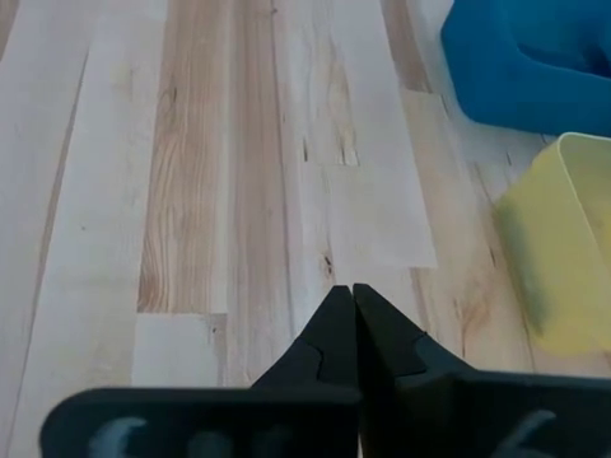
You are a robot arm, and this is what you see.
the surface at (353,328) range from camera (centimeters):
7.9
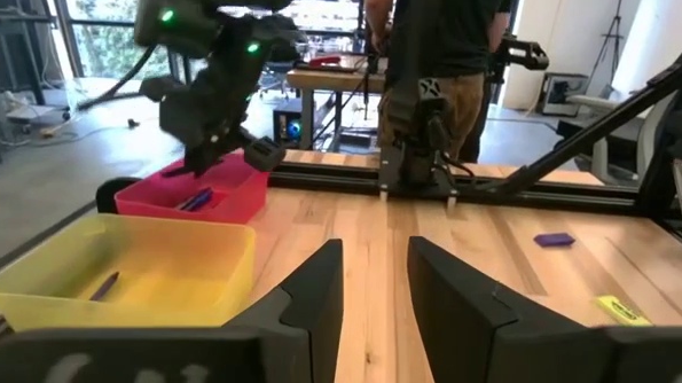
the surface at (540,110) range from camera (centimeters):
403.2
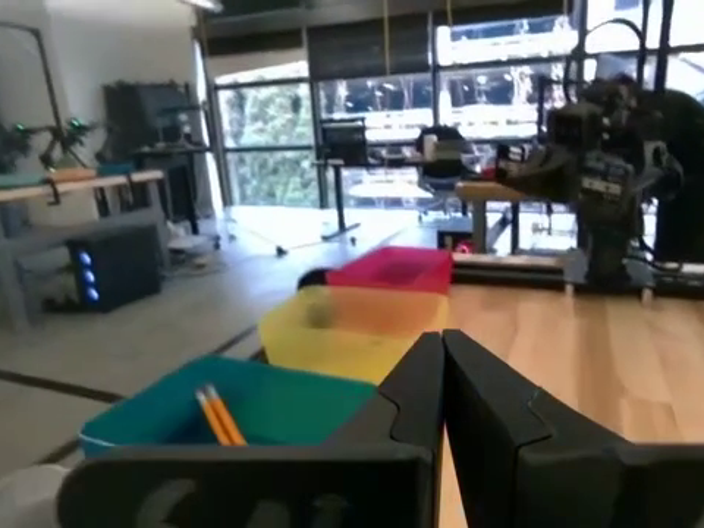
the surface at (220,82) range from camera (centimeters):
502.4
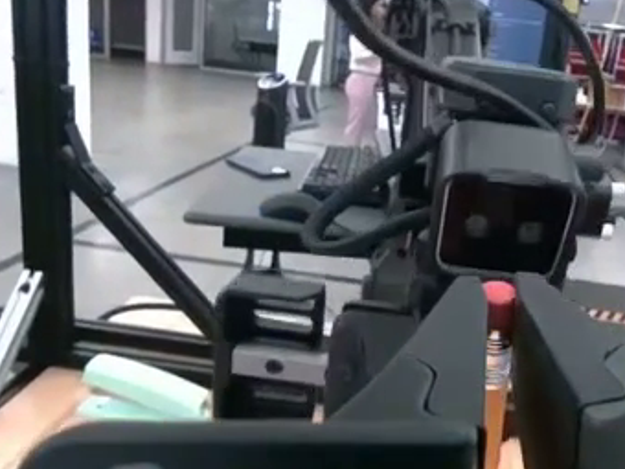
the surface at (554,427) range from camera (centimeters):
7.2
